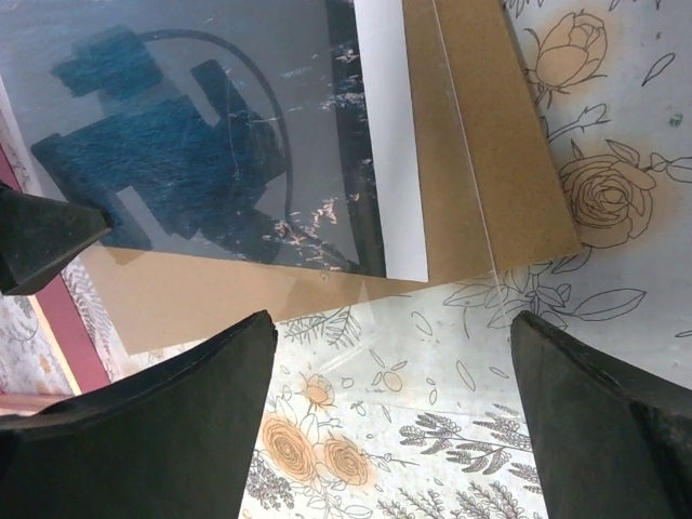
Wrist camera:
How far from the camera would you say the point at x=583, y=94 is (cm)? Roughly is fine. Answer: 12 cm
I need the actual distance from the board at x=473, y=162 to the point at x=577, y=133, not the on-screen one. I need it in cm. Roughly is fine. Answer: 3 cm
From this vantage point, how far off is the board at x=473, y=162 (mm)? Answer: 137 mm
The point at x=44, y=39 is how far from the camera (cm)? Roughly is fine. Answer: 26 cm
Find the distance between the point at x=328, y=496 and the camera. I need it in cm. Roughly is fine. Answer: 25 cm
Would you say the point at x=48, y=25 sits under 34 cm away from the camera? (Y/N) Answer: Y
